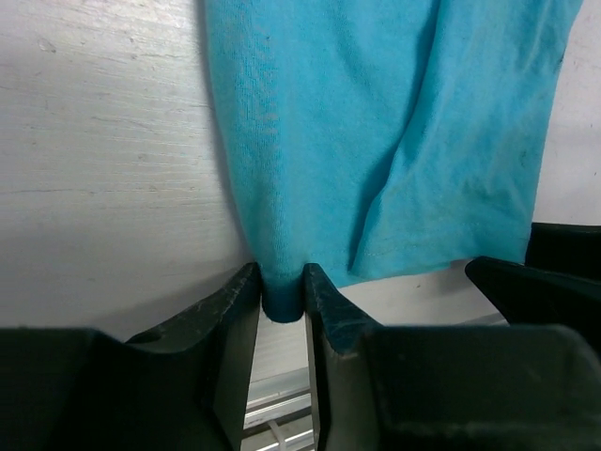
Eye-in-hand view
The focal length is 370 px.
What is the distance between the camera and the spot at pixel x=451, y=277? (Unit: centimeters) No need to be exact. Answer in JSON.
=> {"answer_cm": 22}
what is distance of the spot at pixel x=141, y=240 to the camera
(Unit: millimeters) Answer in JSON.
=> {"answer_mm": 125}
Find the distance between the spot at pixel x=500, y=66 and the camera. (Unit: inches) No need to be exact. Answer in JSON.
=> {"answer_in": 7}
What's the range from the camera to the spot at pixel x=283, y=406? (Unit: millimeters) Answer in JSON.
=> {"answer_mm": 200}
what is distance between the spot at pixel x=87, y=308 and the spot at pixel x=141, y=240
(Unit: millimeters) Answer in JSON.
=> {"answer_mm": 30}
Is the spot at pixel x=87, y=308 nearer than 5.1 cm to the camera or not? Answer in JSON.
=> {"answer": false}
